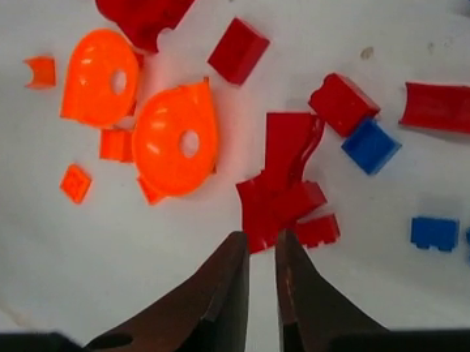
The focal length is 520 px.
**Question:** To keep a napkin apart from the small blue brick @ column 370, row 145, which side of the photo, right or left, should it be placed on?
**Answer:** Left.

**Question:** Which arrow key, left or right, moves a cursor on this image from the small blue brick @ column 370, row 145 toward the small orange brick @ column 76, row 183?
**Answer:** Left.

